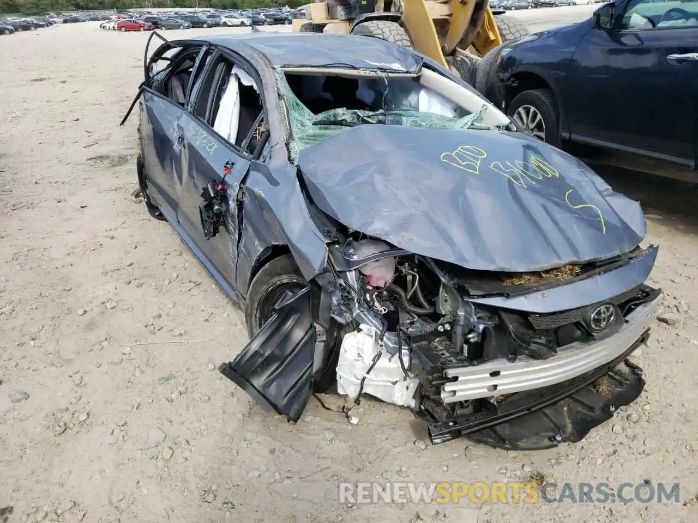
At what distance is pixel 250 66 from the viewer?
132 inches

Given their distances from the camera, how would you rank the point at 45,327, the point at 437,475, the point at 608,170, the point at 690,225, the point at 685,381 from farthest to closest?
the point at 608,170
the point at 690,225
the point at 45,327
the point at 685,381
the point at 437,475

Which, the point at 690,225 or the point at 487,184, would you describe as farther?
the point at 690,225

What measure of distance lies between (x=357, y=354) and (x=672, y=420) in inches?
65.5

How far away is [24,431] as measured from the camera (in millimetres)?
2773

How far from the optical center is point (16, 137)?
861cm

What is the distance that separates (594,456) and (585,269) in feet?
2.89

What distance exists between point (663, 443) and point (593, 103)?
3319 mm

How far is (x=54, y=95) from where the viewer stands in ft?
41.4

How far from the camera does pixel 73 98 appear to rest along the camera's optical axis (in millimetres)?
11914

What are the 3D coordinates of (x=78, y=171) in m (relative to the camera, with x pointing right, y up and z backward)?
(-3.28, 1.09, -6.70)

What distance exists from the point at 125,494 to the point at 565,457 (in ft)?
6.57

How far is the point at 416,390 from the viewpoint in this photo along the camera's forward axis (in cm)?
243

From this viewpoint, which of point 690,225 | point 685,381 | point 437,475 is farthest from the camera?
point 690,225

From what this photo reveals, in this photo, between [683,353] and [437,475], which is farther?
[683,353]

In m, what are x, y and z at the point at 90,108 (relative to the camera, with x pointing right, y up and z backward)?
(-4.97, 2.94, -10.63)

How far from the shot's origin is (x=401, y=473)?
99.1 inches

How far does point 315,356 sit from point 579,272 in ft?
4.18

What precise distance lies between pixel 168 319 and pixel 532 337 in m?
2.42

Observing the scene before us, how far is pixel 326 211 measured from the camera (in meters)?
2.60

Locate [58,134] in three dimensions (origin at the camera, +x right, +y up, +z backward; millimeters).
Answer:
(-4531, 1978, -8641)

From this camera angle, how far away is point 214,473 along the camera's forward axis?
8.32 ft

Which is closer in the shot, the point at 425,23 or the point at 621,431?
the point at 621,431
